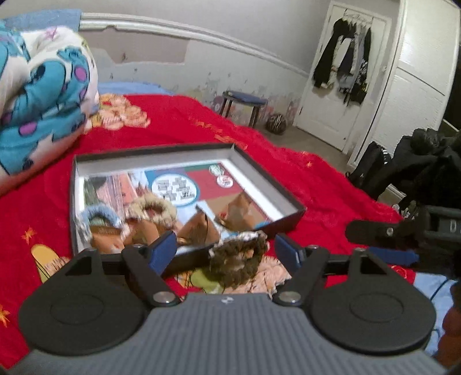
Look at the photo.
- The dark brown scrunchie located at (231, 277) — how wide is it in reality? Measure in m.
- 0.065 m
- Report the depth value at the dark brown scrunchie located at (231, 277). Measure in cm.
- That's 22.1 cm.
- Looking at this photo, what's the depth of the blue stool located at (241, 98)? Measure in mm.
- It's 1301 mm away.
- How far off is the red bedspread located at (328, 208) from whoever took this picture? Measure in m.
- Somewhere near 0.397 m.
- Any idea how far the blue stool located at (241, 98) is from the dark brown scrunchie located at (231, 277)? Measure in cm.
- My estimate is 126.2 cm.
